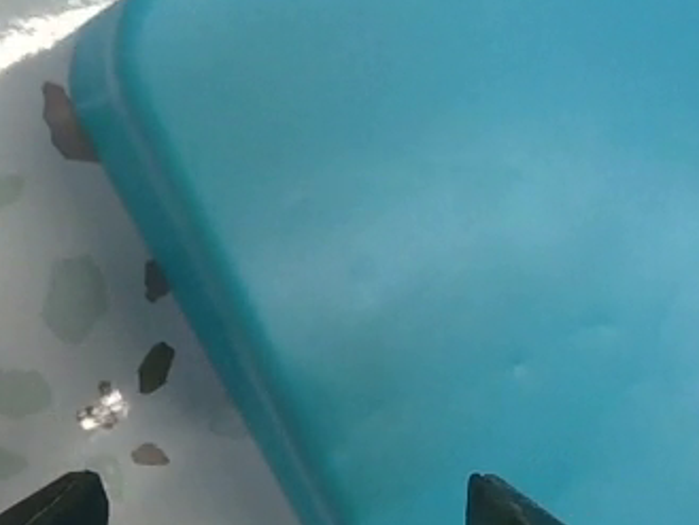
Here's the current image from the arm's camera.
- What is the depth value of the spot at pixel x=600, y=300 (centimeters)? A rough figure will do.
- 19 centimetres
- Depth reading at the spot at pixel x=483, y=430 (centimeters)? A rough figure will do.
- 18 centimetres
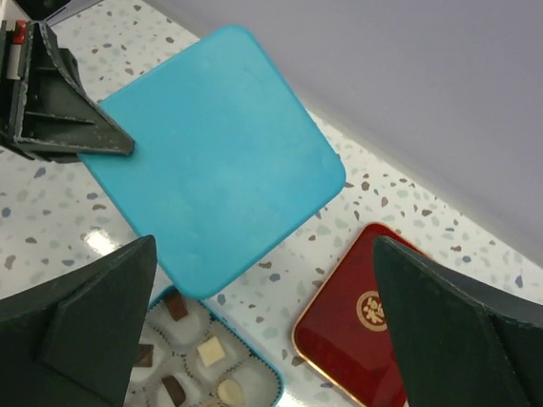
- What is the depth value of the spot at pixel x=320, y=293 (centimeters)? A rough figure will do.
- 53 centimetres
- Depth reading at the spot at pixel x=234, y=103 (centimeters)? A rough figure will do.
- 32 centimetres
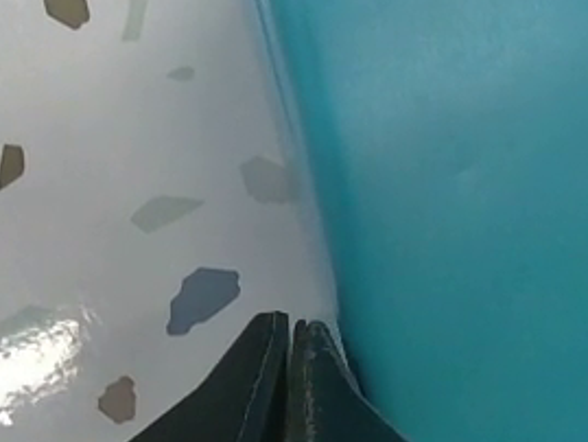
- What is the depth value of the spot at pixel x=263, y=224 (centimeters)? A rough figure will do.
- 19 centimetres
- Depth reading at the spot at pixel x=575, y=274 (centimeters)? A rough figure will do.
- 13 centimetres
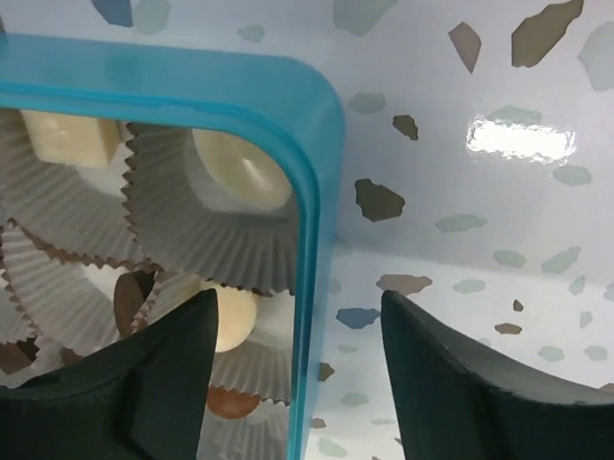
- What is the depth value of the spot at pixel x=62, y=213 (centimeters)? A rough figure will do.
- 16 centimetres
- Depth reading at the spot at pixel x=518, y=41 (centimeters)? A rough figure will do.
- 12 centimetres
